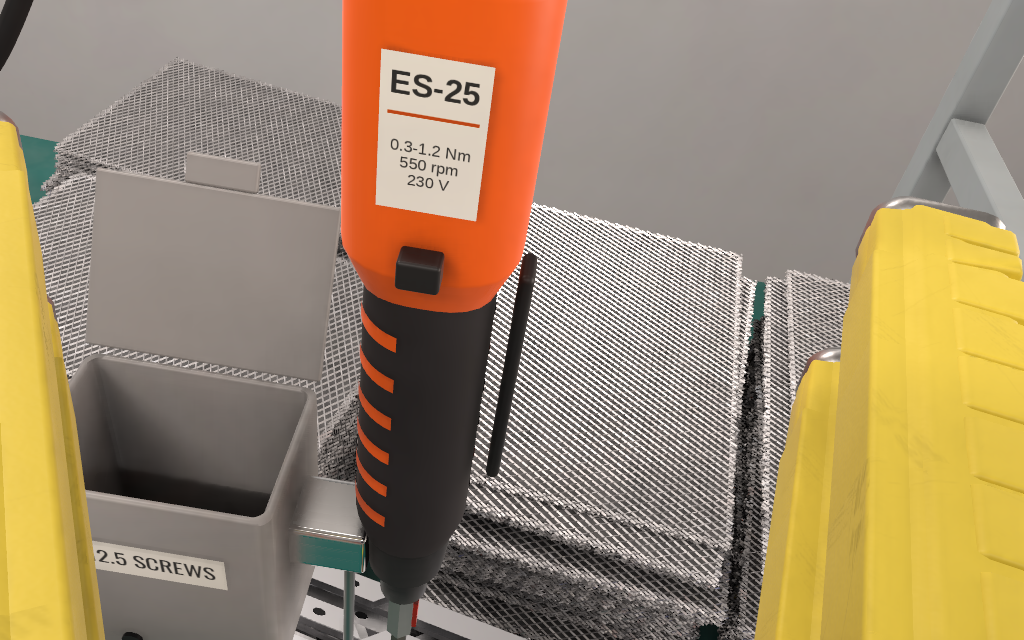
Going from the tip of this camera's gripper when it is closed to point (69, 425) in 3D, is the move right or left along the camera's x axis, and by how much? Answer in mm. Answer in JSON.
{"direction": "left", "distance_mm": 50}

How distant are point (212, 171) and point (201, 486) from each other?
127 millimetres

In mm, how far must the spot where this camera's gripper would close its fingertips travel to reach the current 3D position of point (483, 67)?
49

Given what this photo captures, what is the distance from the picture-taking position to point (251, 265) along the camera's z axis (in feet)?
0.997

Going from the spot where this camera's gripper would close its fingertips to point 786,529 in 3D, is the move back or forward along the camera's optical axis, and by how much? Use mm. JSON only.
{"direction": "back", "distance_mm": 21}

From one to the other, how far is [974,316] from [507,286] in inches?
29.84

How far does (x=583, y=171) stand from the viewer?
6.910ft

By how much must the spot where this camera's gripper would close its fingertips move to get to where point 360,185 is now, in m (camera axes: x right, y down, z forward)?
(-0.024, -0.022, 0.053)

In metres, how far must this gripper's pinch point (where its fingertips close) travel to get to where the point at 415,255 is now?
0.058

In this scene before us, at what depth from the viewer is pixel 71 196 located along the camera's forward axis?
889 millimetres

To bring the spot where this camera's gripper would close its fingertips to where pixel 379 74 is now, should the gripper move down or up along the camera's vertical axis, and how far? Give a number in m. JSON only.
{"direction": "up", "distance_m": 0.040}

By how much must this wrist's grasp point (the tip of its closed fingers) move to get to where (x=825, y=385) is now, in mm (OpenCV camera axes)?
(60, 18, 4)

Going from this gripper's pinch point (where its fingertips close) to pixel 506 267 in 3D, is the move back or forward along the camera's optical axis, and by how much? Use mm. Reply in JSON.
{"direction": "forward", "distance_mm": 68}

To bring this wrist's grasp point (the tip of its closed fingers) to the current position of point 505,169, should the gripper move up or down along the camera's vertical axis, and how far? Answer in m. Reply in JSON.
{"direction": "up", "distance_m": 0.024}

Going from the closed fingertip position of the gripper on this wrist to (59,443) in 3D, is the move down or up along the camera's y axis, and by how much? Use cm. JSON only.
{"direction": "down", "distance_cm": 1.9}

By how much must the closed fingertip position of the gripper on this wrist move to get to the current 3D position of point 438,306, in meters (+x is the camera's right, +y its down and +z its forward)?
(-0.009, 0.005, 0.074)

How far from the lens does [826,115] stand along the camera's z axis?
1.940 metres

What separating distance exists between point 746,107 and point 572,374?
134.0cm

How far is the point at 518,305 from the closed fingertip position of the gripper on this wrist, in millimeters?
89

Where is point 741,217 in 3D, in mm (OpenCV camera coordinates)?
(534, -238, 2132)
